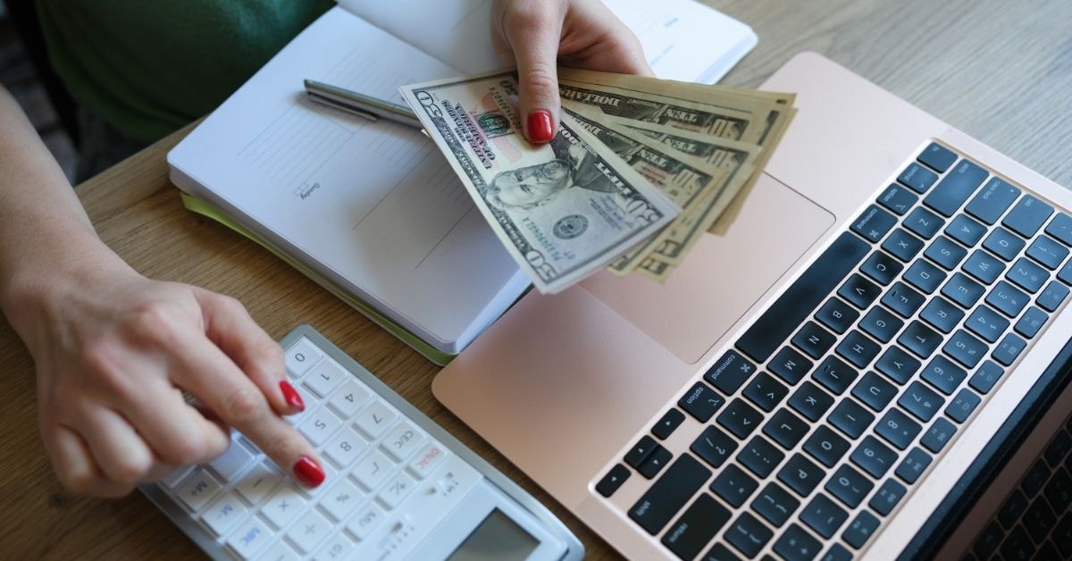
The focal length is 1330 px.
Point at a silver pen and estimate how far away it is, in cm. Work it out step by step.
Location: (360, 104)
Edges: (305, 87), (423, 126)
Size in the image = √((423 − 305)² + (126 − 87)²) = 124 px
Physical size ≈ 7.3 cm
Depth = focal length × physical size / size in the image = 1330 × 7.3 / 124 = 78.3 cm
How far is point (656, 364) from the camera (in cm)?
69.5
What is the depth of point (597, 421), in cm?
67.5
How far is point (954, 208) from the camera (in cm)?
74.8
